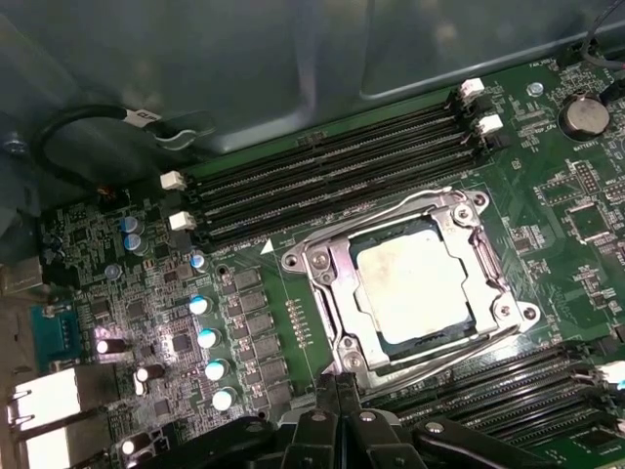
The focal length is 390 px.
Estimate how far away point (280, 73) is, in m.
0.158
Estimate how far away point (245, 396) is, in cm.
16.7
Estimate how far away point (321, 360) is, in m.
0.170
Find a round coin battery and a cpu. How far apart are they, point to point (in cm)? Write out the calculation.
Round coin battery: pixel (584, 114), depth ≈ 18.8 cm
Cpu: pixel (418, 287), depth ≈ 16.8 cm
Gap across the image ≈ 12.0 cm
Depth gap = 18.8 - 16.8 = 2.0 cm
Straight-line distance = √(gap across the image² + depth gap²) = √(12.0² + 2.0²) = 12.2 cm
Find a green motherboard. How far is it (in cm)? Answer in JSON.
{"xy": [567, 235], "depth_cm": 18.0}
